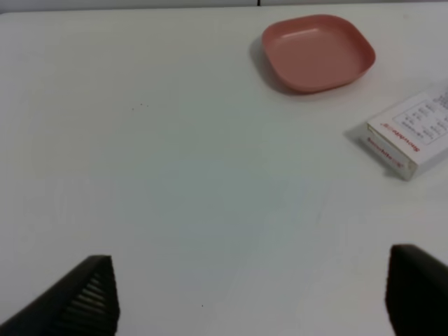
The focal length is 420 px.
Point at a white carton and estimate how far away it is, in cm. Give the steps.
Pixel: (412, 136)
Edge pixels: (396, 105), (431, 166)
Apparent size = √((431 - 396)² + (166 - 105)²) = 70 px
True size ≈ 8.0 cm
Depth = focal length × true size / apparent size = 420 × 8.0 / 70 = 48.0 cm
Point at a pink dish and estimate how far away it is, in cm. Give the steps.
Pixel: (318, 52)
Edge pixels: (269, 63), (368, 42)
Apparent size = √((368 - 269)² + (63 - 42)²) = 101 px
True size ≈ 13.2 cm
Depth = focal length × true size / apparent size = 420 × 13.2 / 101 = 54.9 cm
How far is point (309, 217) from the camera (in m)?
0.415
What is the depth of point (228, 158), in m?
0.463
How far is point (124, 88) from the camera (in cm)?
53.5
